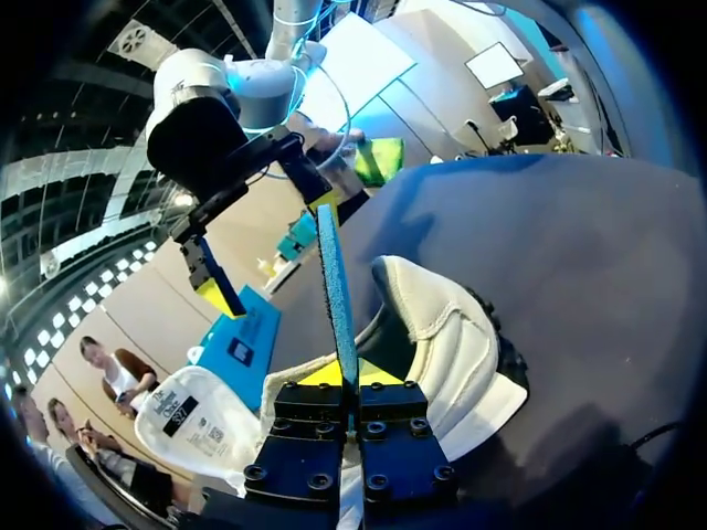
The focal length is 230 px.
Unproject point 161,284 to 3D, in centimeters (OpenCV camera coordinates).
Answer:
(-197.3, 14.7, 183.5)

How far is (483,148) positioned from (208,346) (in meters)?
2.089

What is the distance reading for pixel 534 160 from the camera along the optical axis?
0.250 metres

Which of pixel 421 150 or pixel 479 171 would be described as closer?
pixel 479 171

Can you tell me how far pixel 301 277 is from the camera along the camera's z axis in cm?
81.0

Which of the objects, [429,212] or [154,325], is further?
[154,325]

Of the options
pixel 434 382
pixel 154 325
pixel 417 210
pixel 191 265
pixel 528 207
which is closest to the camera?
pixel 434 382

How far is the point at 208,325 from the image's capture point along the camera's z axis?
210.5 centimetres

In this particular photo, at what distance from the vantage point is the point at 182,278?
80.18 inches

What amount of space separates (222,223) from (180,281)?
80.5cm

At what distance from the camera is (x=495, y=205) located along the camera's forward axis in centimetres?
27.0

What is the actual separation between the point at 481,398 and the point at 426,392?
0.047 meters

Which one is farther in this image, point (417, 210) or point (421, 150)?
point (421, 150)

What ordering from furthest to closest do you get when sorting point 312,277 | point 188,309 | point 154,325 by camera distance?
1. point 188,309
2. point 154,325
3. point 312,277

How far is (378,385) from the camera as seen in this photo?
0.279 feet

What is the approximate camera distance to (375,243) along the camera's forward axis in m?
0.513

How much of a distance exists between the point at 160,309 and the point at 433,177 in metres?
2.526

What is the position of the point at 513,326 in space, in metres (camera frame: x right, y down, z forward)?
(0.129, 0.045, 0.151)

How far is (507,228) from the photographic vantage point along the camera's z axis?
0.744 ft

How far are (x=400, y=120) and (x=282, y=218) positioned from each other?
60.10 inches

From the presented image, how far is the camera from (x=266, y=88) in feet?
0.746

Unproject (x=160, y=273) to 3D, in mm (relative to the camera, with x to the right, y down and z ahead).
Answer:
(-2010, 33, 1854)

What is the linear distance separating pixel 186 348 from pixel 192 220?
7.991 feet
